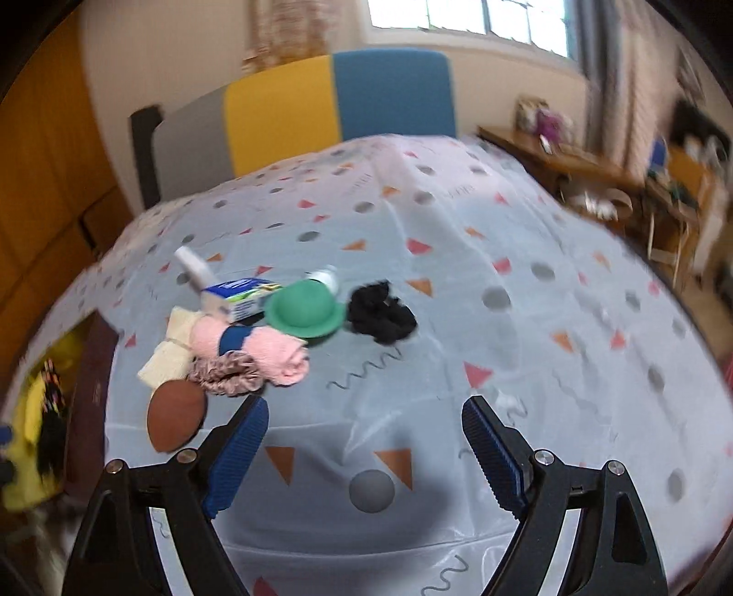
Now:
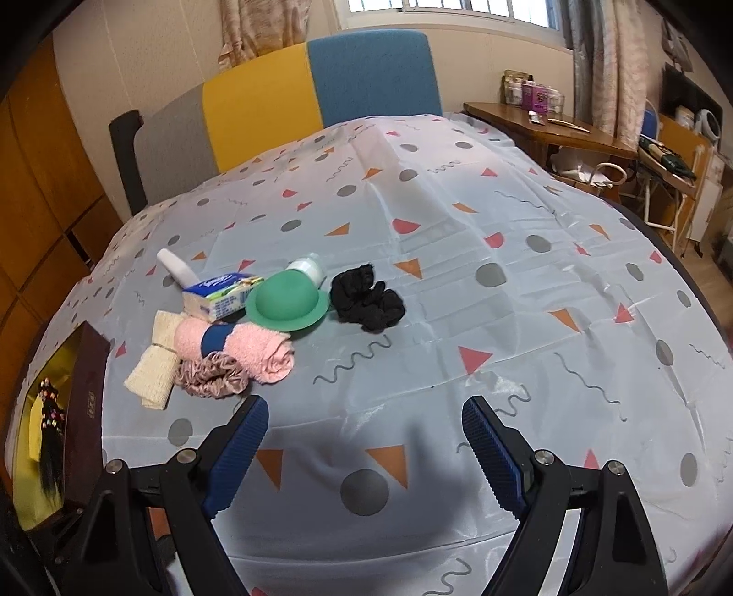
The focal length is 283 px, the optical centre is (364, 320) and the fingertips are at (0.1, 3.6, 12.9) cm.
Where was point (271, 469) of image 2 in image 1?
[282, 465]
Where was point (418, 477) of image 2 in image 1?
[422, 479]
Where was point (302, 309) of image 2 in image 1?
[319, 318]
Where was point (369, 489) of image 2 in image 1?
[376, 488]
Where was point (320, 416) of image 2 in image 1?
[330, 418]
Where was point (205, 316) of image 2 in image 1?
[223, 317]
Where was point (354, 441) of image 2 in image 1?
[363, 443]
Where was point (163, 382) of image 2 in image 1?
[177, 376]
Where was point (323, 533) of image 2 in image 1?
[329, 528]
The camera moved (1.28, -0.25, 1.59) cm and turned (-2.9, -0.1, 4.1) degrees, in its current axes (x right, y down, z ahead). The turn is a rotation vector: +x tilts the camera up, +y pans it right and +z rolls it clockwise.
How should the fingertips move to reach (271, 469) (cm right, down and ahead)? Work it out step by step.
Same point in image 1: (282, 465)
Lens distortion: too large to triangulate
Depth by eye ≈ 17.3 cm
Right of the camera ≈ -6.6 cm
Down from the camera ≈ 10.6 cm
Offset = (right, down, depth) − fingertips = (-6.6, 10.6, 17.3) − (0.1, 3.6, 12.9) = (-6.7, 7.0, 4.4) cm
Between the fingers? no
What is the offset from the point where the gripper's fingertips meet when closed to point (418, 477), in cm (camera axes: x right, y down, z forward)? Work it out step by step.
Same point in image 1: (422, 479)
Lens distortion: too large to triangulate
Depth by eye ≈ 15.6 cm
Right of the camera ≈ 3.4 cm
Down from the camera ≈ 9.9 cm
Offset = (right, down, depth) − fingertips = (3.4, 9.9, 15.6) − (0.1, 3.6, 12.9) = (3.3, 6.3, 2.7) cm
Between the fingers? no
